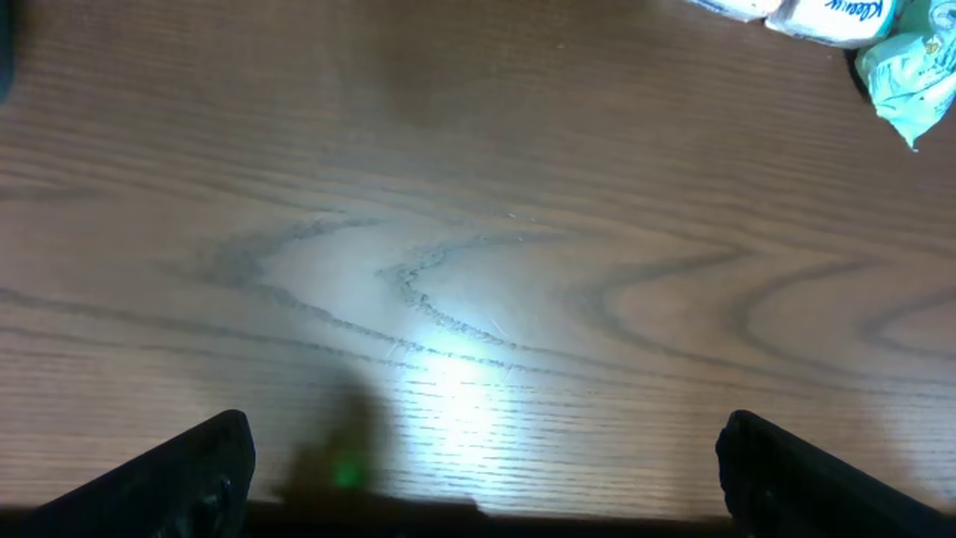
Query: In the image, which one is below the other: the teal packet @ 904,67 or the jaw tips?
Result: the jaw tips
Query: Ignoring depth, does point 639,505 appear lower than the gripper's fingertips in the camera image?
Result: yes
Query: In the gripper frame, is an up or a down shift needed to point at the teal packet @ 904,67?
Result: up
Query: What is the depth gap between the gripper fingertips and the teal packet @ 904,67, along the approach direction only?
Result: ~7.8 in
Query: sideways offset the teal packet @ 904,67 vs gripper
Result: 8.6 in to the right
